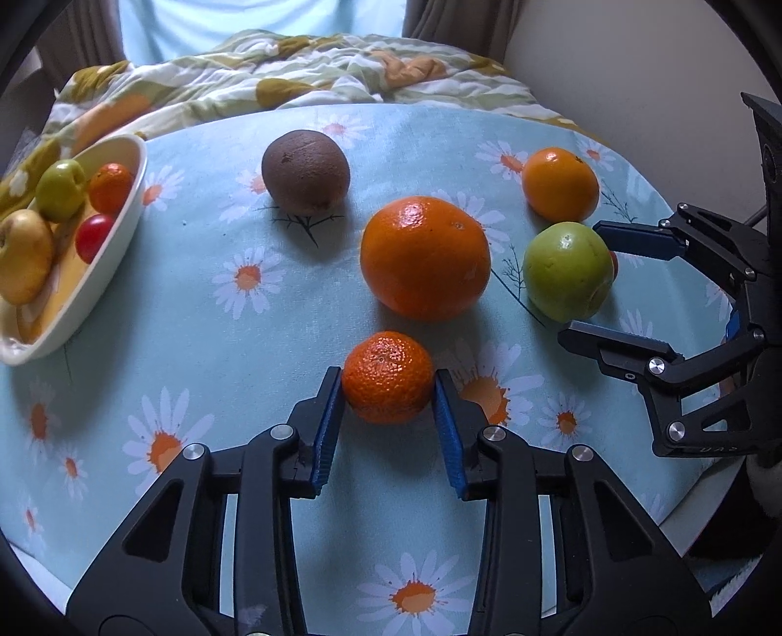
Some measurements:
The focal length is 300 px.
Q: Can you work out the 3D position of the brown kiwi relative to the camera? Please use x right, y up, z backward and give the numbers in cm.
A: (-4.3, 6.6, -14.1)
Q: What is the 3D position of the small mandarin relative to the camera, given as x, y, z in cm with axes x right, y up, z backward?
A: (-0.1, -3.0, -10.0)
